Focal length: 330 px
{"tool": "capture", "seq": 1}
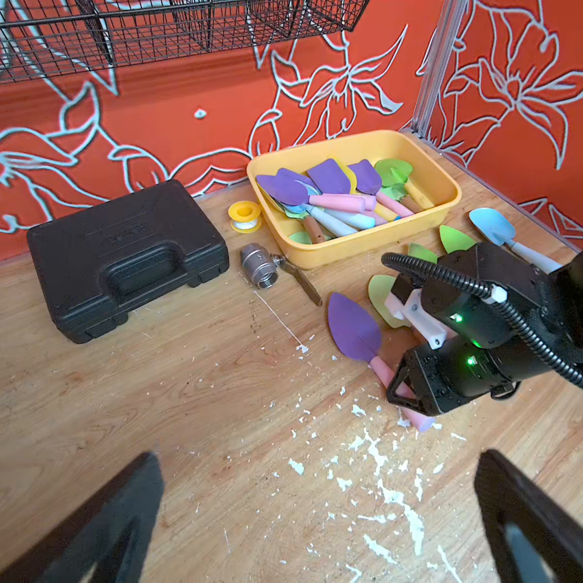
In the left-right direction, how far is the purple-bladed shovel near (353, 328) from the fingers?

5.5 cm to the right

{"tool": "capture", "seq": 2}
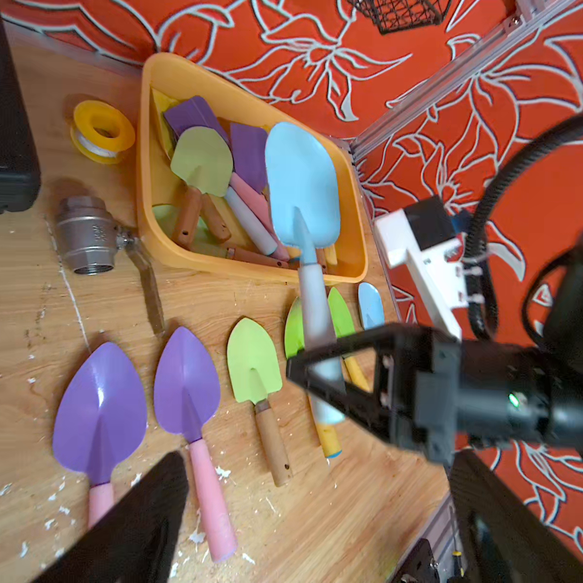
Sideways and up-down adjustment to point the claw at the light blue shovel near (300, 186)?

1.2 cm to the left; 3.5 cm up

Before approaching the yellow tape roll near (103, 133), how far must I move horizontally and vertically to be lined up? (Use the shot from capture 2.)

24.3 cm to the left; 6.2 cm up

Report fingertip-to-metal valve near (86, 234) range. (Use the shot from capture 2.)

30.5 cm

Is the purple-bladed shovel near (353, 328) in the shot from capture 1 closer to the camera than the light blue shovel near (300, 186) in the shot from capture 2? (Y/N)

N

